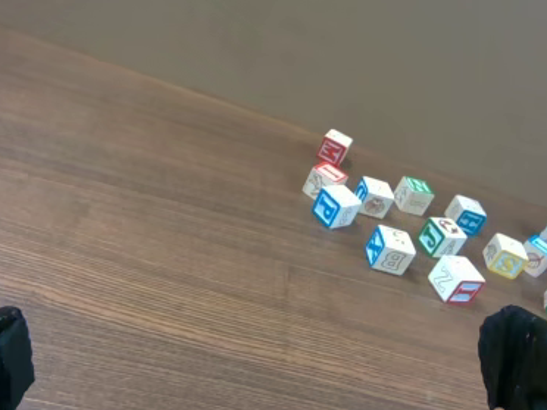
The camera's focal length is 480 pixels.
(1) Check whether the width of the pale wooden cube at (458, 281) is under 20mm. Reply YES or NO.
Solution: NO
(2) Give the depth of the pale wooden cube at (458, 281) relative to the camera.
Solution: 413mm
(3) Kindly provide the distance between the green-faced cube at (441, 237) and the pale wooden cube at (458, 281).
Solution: 63mm
